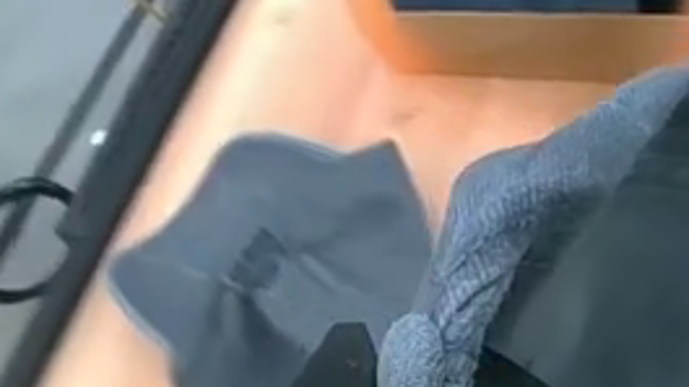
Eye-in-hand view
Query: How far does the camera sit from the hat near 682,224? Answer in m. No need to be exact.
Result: 0.15 metres
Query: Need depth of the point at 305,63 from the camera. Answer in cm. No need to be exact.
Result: 67 centimetres
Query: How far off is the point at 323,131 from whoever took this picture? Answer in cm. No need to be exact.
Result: 62 centimetres
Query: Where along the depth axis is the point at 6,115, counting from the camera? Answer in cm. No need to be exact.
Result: 230 centimetres
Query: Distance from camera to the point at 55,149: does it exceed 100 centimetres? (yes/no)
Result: yes
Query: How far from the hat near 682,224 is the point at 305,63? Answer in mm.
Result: 545 millimetres
